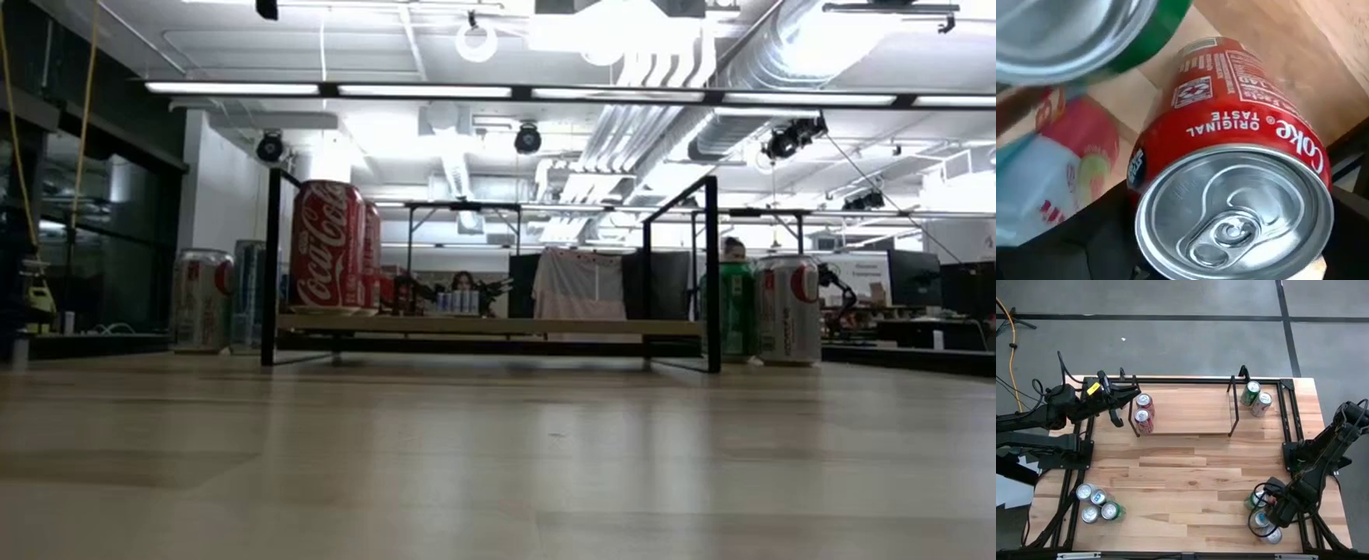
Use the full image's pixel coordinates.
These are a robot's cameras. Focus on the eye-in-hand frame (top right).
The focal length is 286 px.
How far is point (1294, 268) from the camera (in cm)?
8.7
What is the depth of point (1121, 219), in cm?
7.6
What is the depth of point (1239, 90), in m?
0.085
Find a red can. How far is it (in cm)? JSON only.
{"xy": [1232, 205], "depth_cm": 7.8}
